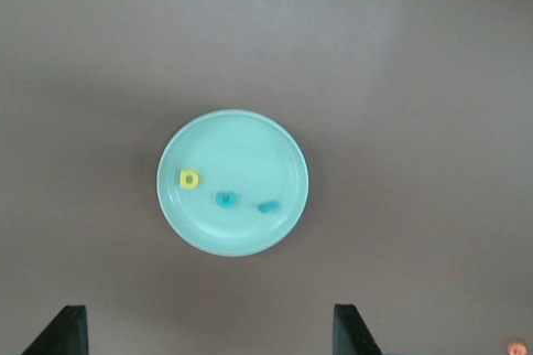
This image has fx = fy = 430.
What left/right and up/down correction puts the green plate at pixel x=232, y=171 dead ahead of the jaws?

3 mm to the right / 2 mm up

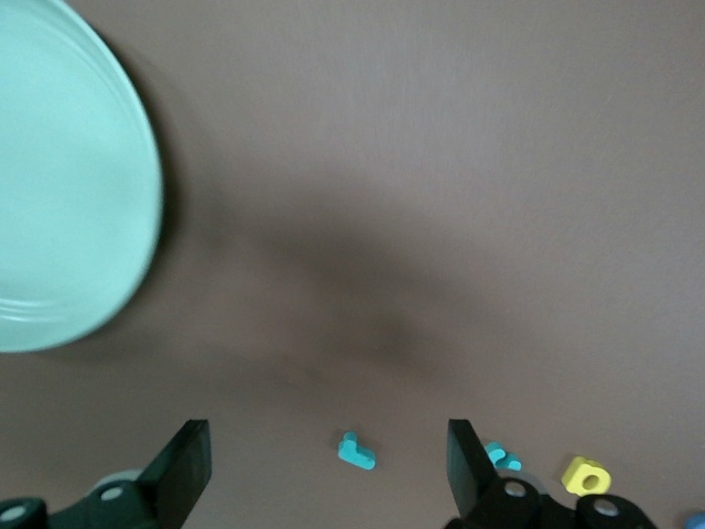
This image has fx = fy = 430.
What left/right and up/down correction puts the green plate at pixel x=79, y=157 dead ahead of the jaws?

143 mm to the left / 118 mm up

